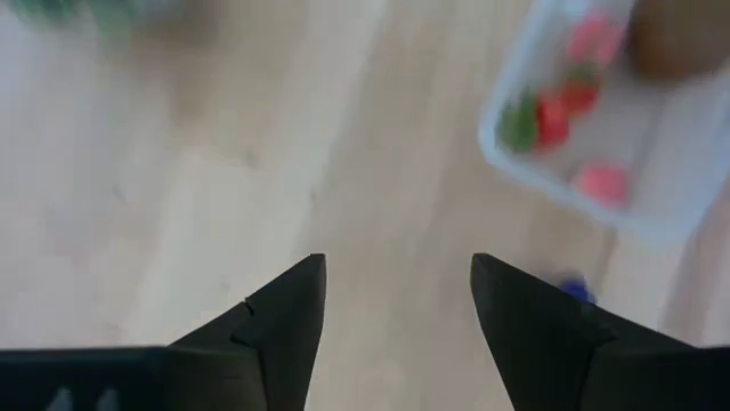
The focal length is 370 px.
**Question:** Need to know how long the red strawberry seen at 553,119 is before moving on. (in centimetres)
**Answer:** Roughly 3 centimetres at its longest.

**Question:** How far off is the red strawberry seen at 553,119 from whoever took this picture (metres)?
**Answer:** 0.22 metres.

